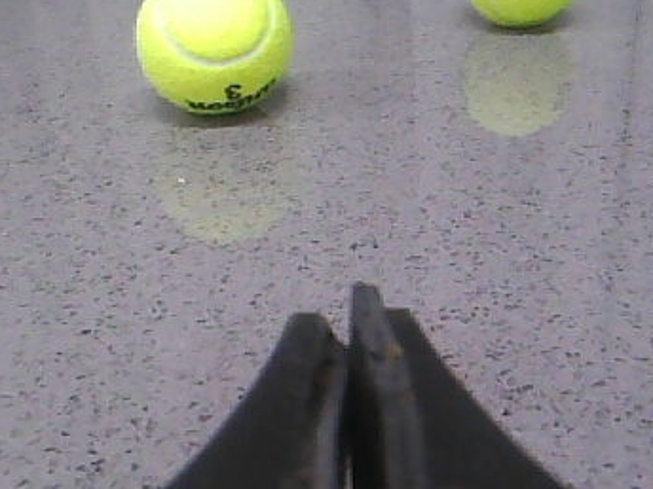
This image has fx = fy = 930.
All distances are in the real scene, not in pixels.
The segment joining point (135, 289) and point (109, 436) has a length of 2.6 inches.
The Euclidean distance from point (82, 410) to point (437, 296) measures 4.1 inches.
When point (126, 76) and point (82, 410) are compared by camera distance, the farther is point (126, 76).
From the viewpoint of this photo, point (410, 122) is 15.6 inches away.
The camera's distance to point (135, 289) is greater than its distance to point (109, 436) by 2.3 inches.
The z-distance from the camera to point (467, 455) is 3.2 inches.
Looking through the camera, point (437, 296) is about 11.0 inches away.
